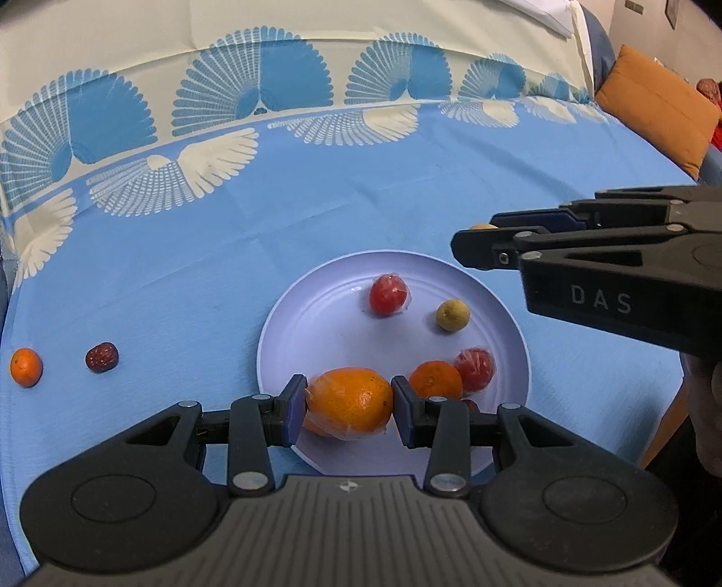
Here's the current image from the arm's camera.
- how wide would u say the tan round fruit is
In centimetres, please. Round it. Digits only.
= 3
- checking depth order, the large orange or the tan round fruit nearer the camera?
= large orange
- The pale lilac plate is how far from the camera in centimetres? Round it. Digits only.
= 28
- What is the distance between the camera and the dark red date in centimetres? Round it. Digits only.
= 22
